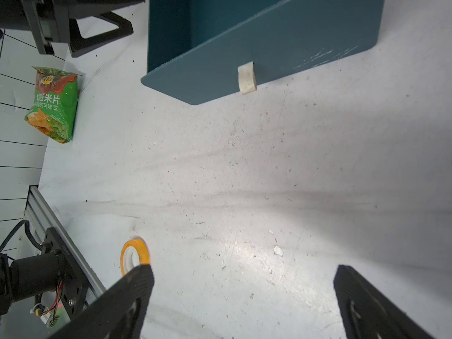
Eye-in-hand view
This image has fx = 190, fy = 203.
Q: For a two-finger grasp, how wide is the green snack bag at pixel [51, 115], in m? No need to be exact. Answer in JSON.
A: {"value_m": 0.09}
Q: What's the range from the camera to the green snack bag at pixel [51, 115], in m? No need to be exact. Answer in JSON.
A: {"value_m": 0.40}
